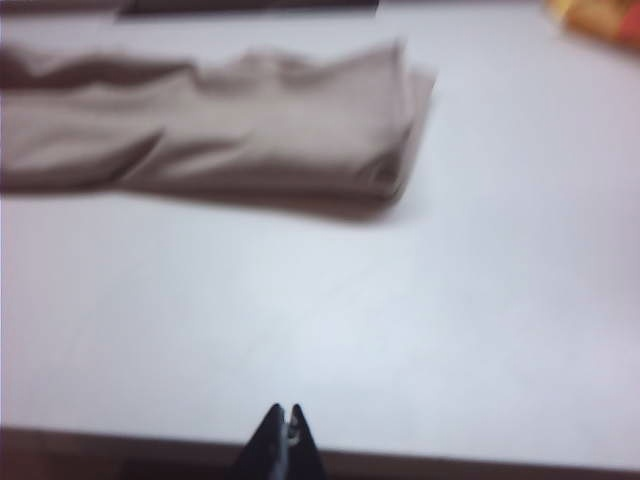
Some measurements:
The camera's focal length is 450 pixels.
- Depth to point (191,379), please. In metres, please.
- 0.228 metres from the camera.
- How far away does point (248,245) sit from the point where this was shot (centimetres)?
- About 29.8 centimetres.
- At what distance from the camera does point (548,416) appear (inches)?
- Roughly 8.3 inches from the viewpoint.
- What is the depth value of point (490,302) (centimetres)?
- 25.9 centimetres.
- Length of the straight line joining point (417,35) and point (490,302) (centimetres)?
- Just about 39.5 centimetres.
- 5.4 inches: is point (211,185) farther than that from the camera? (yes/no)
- yes
